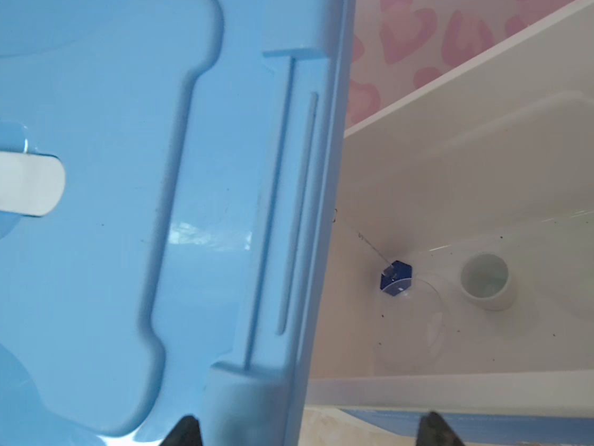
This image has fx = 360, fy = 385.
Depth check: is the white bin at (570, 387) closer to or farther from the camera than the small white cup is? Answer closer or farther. closer
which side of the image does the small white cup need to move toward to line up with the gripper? left
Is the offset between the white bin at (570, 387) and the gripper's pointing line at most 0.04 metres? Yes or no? no
